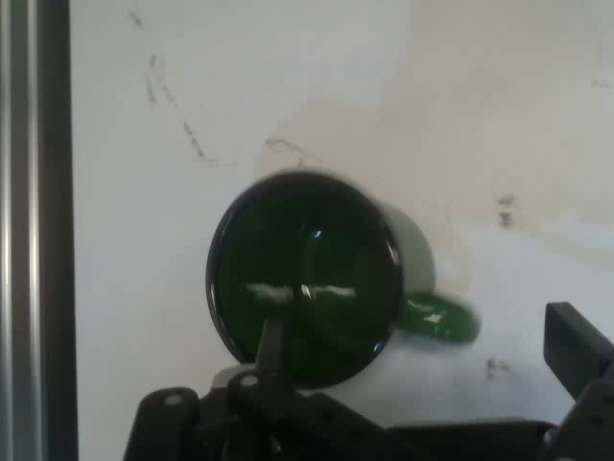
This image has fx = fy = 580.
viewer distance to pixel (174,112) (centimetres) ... 33.8
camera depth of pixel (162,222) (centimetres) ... 33.4
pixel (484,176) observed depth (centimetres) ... 25.8
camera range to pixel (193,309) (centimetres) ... 32.1
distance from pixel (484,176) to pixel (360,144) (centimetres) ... 6.2
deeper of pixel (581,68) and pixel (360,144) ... pixel (360,144)
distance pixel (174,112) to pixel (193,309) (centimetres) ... 11.4
